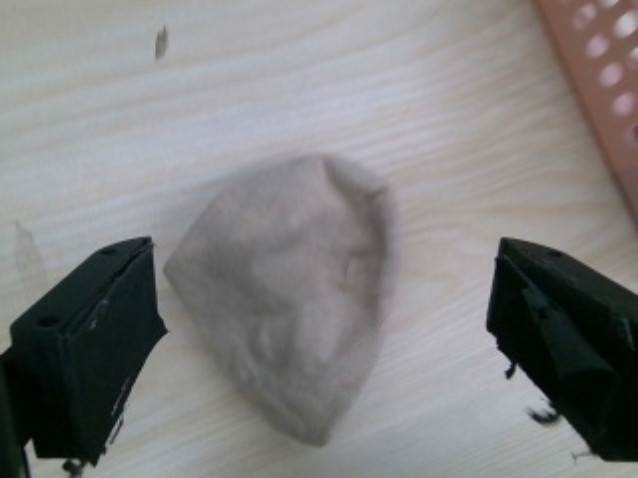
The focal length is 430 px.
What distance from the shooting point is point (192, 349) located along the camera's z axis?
0.18 metres

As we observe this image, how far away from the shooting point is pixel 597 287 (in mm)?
77

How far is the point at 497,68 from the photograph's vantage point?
227mm

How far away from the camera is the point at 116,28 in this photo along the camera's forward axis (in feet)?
0.64

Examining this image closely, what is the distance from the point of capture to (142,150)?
0.623ft

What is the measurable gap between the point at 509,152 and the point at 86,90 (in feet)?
0.67

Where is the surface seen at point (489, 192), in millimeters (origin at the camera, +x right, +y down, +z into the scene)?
(82, -23, 215)

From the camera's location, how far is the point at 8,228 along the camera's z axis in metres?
0.17

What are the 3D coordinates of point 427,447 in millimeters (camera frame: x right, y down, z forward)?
(47, 91, 193)

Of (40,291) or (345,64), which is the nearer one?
(40,291)

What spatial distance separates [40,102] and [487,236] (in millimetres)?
215

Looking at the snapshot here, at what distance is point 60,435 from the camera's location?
63mm

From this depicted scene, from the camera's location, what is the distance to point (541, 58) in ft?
0.76

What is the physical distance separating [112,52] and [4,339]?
0.444 ft

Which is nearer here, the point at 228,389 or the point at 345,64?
the point at 228,389

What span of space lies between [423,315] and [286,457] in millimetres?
86

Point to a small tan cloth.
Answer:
(290,289)

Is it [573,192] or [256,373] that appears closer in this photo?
[256,373]
